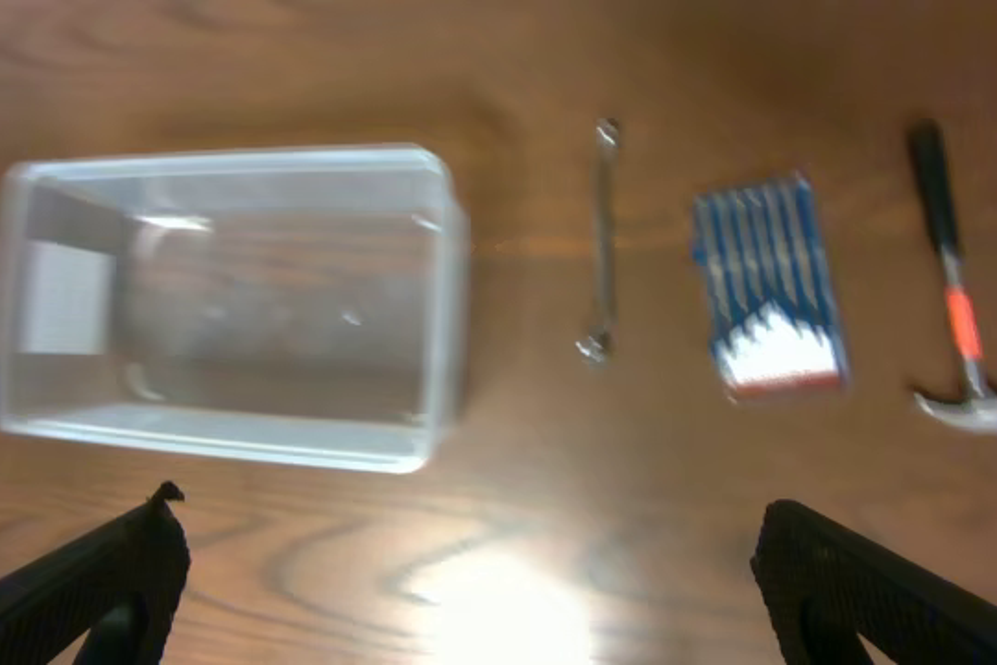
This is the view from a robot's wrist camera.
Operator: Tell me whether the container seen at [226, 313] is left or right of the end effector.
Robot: I'm going with left.
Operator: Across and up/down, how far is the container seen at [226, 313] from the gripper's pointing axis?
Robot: Shift 7.7 in to the left and 4.6 in down.
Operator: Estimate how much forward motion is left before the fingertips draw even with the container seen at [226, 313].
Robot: 14.5 in in the pointing direction.
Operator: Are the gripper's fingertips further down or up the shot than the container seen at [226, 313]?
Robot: In the shot, the gripper's fingertips appear further down.
